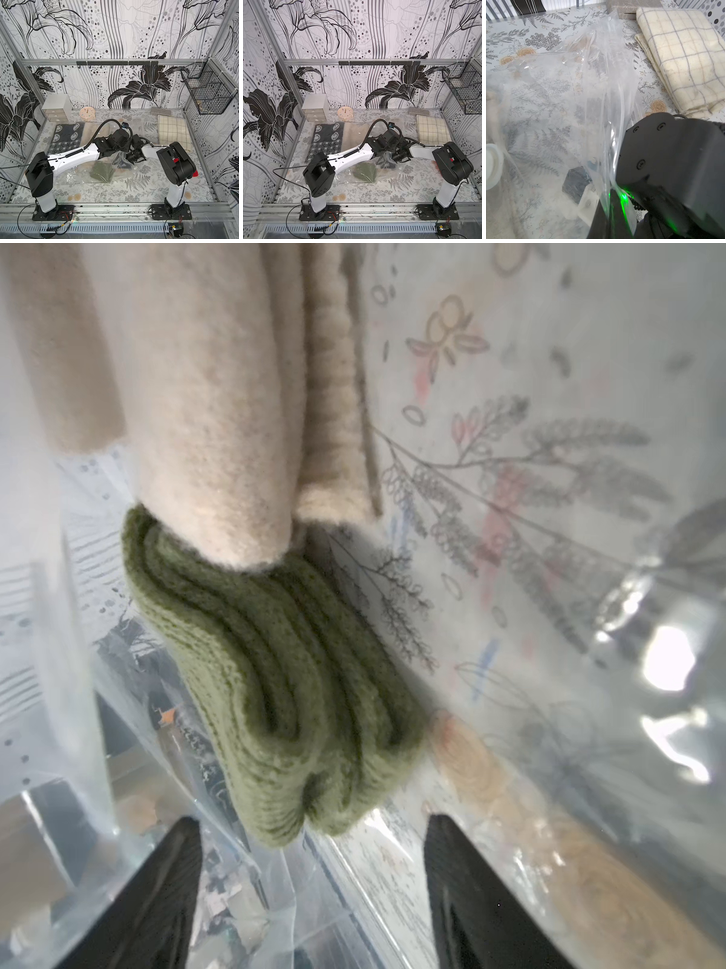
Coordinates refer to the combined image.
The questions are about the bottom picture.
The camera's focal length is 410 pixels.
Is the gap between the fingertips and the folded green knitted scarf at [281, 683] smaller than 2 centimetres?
no
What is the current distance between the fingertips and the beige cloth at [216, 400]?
About 9.7 centimetres straight-line.
